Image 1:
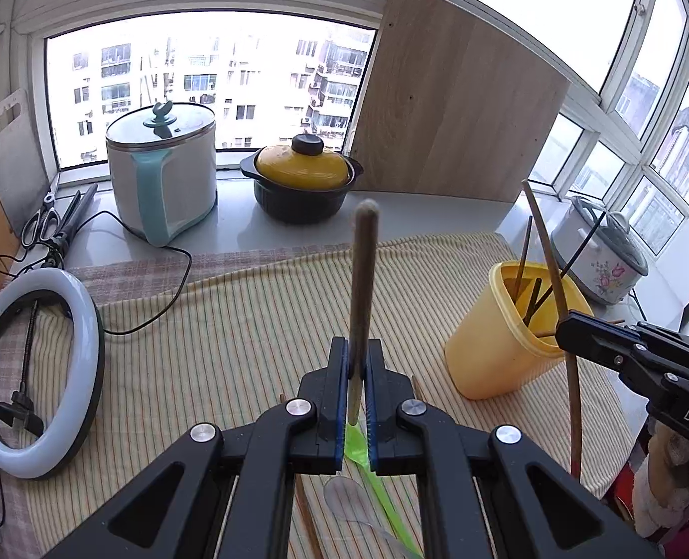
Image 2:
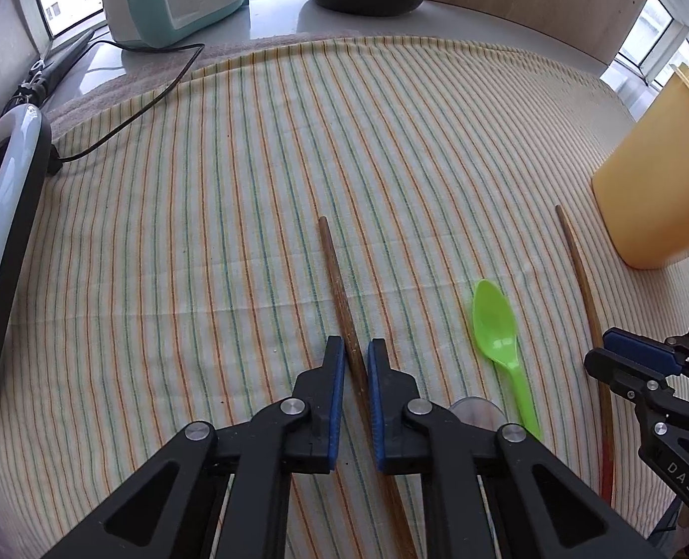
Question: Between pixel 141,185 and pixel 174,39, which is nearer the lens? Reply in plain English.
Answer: Pixel 141,185 is the nearer one.

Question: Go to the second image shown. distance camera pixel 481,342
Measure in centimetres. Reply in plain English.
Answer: Roughly 13 cm from the viewpoint.

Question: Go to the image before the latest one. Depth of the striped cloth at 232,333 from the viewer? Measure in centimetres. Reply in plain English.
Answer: It's roughly 32 cm from the lens.

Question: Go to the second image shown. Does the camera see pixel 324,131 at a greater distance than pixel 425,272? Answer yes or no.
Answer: yes

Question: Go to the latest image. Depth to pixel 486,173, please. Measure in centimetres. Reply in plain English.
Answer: The depth is 17 cm.

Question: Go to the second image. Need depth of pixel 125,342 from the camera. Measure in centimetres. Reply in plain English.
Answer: Somewhere near 12 cm.

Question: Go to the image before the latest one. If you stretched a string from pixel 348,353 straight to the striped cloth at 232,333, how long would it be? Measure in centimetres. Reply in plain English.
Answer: I'd say 25 cm.

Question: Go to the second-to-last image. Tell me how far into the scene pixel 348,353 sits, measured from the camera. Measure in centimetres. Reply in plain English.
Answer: Roughly 10 cm.

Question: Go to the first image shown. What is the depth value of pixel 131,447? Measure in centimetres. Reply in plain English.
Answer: Depth: 20 cm.

